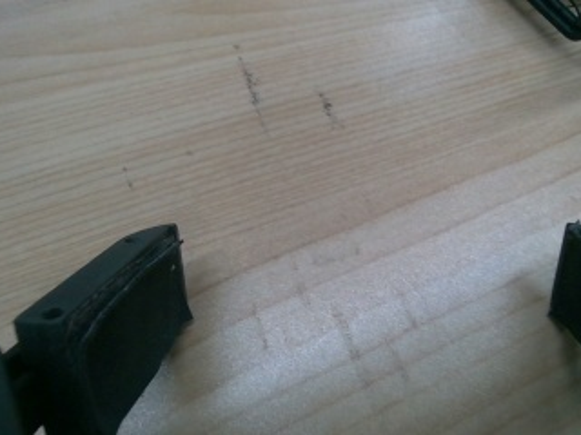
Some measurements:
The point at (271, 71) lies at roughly 5 in from the camera.
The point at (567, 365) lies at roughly 3 in from the camera.
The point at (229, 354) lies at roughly 4 in from the camera.
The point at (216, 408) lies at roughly 4 in from the camera.
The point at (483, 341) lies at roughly 4 in from the camera.
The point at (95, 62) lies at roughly 6 in from the camera.
